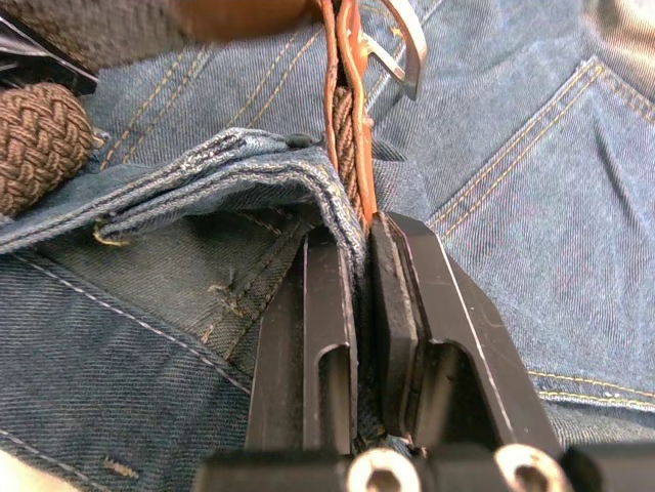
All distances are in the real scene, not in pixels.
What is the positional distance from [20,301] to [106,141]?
0.188 feet

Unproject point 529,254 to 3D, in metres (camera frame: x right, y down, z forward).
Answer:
(0.073, 0.003, 0.145)

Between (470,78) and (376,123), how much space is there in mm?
57

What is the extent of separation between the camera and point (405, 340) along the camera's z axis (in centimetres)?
6.1

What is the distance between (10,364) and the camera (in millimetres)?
103

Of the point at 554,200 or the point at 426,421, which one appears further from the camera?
the point at 554,200

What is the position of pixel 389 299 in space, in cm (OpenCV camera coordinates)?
(1.0, 0.9, 6.6)

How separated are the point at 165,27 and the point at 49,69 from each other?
3.8 centimetres

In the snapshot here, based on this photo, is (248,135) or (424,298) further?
(248,135)

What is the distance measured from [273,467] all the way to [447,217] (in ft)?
0.359

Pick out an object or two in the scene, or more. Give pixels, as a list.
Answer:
- silver buckle [407,34]

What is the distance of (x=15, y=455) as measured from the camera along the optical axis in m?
0.096

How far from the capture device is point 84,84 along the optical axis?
0.120 meters

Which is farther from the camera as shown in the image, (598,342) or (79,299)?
(598,342)

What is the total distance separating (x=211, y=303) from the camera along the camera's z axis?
111 millimetres

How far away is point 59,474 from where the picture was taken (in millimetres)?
96

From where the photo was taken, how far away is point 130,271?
11.1cm

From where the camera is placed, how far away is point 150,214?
94 millimetres
